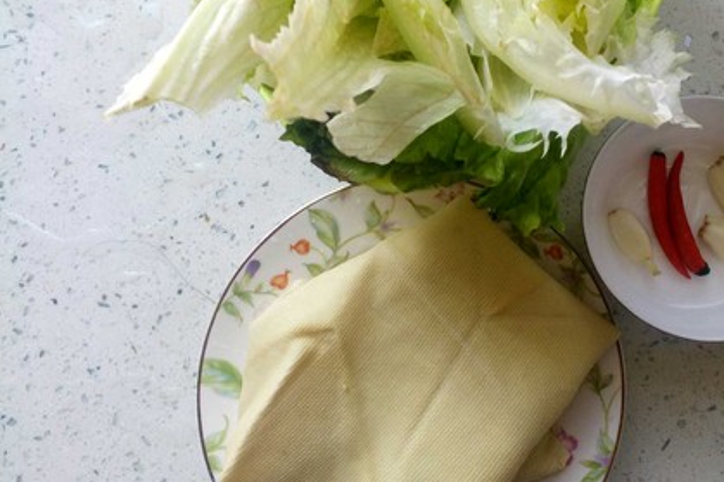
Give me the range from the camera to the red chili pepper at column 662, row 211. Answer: The red chili pepper at column 662, row 211 sits about 65.7 centimetres away.
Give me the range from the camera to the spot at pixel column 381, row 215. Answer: The spot at pixel column 381, row 215 sits about 64.7 centimetres away.
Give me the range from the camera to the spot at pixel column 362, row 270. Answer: The spot at pixel column 362, row 270 sits about 61.3 centimetres away.
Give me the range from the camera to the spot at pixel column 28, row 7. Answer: The spot at pixel column 28, row 7 sits about 67.7 centimetres away.
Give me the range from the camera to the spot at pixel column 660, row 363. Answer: The spot at pixel column 660, row 363 sits about 65.8 centimetres away.
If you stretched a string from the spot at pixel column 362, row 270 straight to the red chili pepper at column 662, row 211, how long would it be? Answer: Approximately 14.2 centimetres.
